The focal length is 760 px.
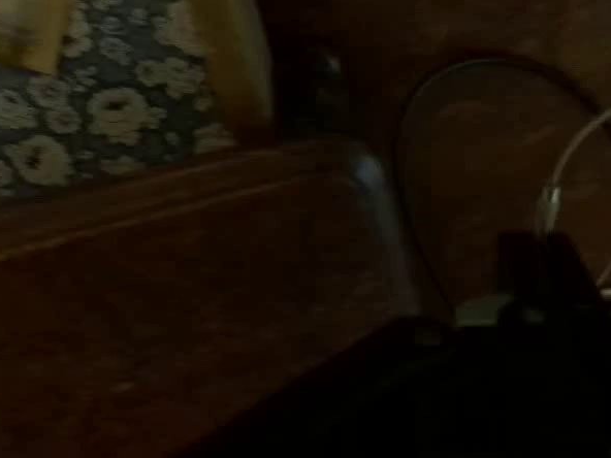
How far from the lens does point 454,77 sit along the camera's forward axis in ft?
1.118

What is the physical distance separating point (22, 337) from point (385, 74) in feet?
0.602

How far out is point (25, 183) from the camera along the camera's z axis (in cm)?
31.9

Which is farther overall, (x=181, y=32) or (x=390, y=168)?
(x=390, y=168)

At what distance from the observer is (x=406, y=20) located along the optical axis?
0.325m

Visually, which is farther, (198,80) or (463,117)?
(463,117)

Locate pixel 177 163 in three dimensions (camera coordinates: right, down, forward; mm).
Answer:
(-39, -21, 242)

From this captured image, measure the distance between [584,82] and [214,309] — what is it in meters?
0.211

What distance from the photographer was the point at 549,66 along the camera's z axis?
1.117 ft

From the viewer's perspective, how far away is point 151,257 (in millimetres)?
237

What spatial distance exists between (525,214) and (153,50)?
20.5cm

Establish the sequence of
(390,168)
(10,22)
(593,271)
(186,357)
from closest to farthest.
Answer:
(186,357) → (10,22) → (390,168) → (593,271)

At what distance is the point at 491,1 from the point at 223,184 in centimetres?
16.4

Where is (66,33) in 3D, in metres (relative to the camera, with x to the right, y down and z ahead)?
(-0.087, -0.072, 0.288)

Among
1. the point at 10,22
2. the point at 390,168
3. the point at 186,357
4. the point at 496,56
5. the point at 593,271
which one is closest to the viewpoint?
the point at 186,357

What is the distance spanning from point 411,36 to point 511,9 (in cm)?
4.6

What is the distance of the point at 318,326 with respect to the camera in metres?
0.254

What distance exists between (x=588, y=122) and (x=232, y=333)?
211mm

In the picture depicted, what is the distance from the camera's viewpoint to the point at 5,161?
31.3 centimetres

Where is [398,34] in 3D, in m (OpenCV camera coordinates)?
(0.041, -0.086, 0.328)

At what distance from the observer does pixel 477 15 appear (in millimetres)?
325

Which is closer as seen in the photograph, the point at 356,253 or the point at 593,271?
the point at 356,253

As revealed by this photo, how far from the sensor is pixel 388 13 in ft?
1.059
